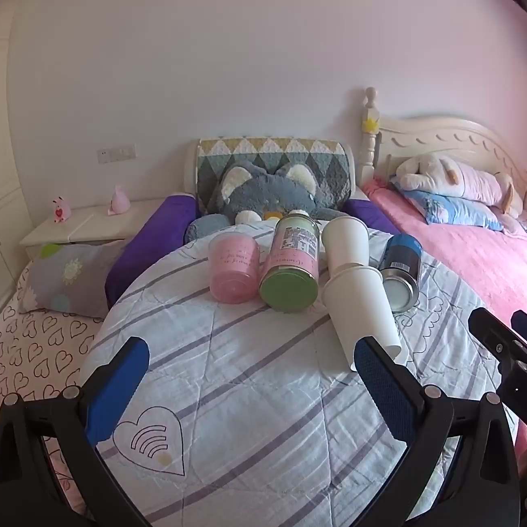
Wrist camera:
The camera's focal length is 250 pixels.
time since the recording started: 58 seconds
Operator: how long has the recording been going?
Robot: 58 seconds
Operator: Can you estimate how wide the pink tub at column 234, row 269 actually is? Answer in a sentence.
Robot: My estimate is 2.3 inches.
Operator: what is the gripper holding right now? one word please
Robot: nothing
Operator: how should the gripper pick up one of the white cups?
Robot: grip it gently around the sides so it doesn't get crushed.
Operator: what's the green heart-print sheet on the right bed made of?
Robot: the bedding on the right is actually plain pink, not green with hearts.
